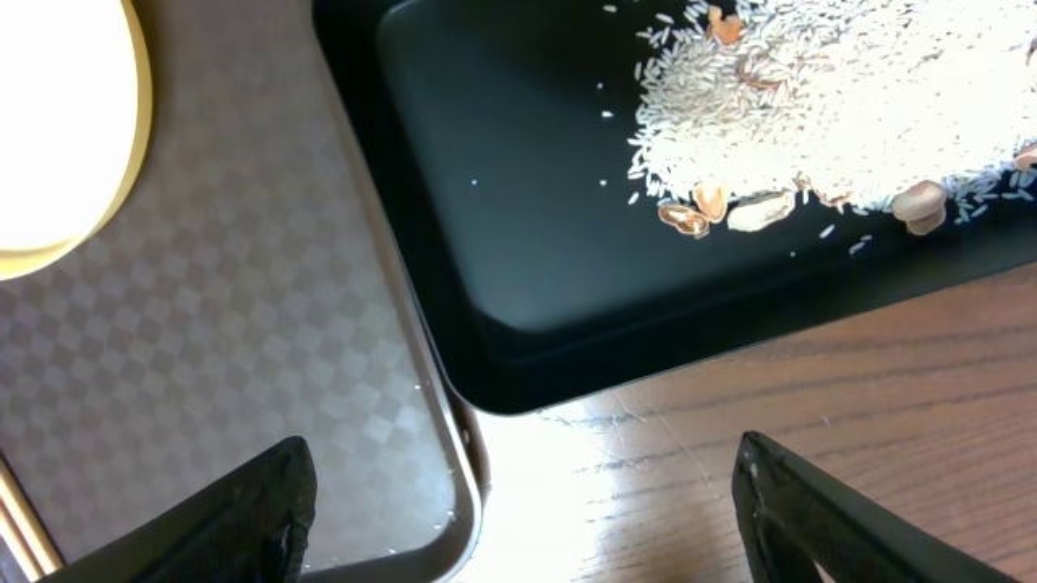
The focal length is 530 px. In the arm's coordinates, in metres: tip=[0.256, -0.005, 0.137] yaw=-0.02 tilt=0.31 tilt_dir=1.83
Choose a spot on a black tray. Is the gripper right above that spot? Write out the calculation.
Black tray: pixel (577, 300)
Where the gripper would land: (543, 323)
Offset right in the picture ≈ 0.015 m
Offset up in the picture ≈ 0.011 m
Picture right, in the arm's axes = (cos(yaw), sin(yaw)) = (cos(-0.02), sin(-0.02)) = (1.000, -0.020)
Picture up, in the arm's axes = (-sin(yaw), cos(yaw)) = (0.020, 1.000)
Move = offset right × picture right + offset up × picture up = 0.015 × (1.000, -0.020) + 0.011 × (0.020, 1.000) = (0.015, 0.011) m
Target = tip + move = (0.256, -0.005) + (0.015, 0.011) = (0.271, 0.006) m
Distance to move = √(0.015² + 0.011²) = 0.019 m
Lined up (within 0.02 m)? 0.019 < 0.02, so yes
